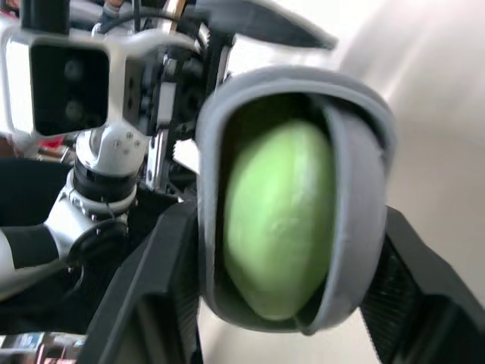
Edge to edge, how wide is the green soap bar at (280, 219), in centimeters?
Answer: approximately 2.3 cm
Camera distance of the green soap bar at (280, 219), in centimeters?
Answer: approximately 5.7 cm
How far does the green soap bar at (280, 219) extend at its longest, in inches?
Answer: approximately 1.8 in
